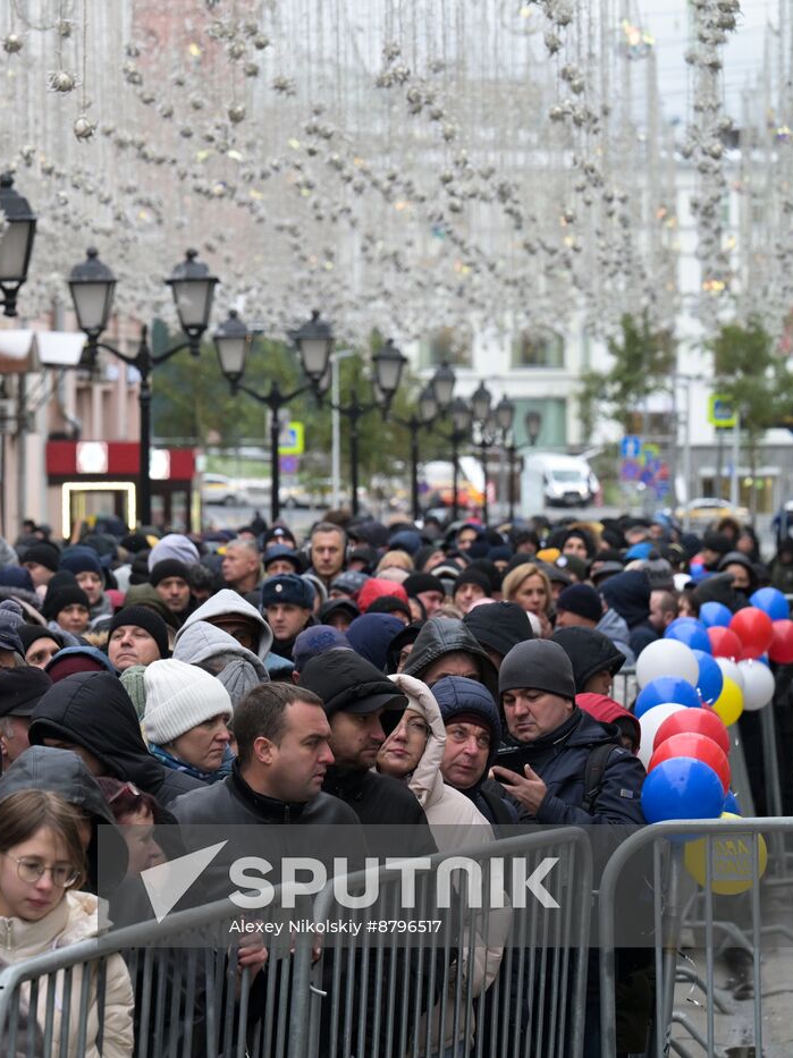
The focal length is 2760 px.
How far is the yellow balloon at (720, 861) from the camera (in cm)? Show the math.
Edge pixels: (683, 860), (768, 861)
Actual size: about 25.9 cm
Size in the image = sqrt((768 - 683)^2 + (861 - 860)^2) = 85 px
Distance from the camera = focal length * actual size / size in the image = 2760 * 25.9 / 85 = 841.0 cm
